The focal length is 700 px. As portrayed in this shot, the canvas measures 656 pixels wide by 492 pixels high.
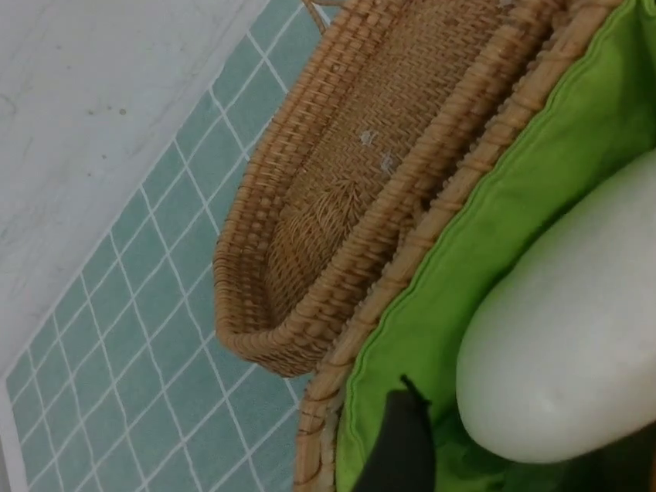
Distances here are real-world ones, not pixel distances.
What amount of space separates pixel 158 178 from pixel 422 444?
45.0 cm

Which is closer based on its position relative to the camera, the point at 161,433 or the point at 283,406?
the point at 283,406

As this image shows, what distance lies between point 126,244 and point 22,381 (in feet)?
0.57

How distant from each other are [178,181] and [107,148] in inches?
2.51

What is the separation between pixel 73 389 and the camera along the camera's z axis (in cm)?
54.0

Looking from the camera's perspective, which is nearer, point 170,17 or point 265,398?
point 265,398

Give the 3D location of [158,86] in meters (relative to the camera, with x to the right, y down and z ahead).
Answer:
(-0.117, -0.111, 0.497)

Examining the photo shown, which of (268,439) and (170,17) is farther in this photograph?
(170,17)

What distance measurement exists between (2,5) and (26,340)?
30.3 centimetres

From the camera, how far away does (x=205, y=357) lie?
436 mm

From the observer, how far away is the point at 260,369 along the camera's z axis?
39.9cm

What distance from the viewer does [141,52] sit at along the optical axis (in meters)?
0.47

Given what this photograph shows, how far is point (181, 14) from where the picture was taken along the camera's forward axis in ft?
1.52

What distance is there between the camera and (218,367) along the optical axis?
42.5 cm

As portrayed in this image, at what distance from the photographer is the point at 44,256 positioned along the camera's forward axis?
561 mm

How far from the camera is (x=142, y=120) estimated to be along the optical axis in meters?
0.51

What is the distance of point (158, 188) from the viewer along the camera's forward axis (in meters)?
0.51

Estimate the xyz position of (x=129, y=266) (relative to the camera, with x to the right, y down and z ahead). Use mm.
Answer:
(-145, 15, 519)

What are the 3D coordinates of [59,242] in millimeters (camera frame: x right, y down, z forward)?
(-208, -3, 557)

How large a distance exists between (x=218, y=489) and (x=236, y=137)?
0.22 meters

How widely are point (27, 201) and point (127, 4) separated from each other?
0.17 meters
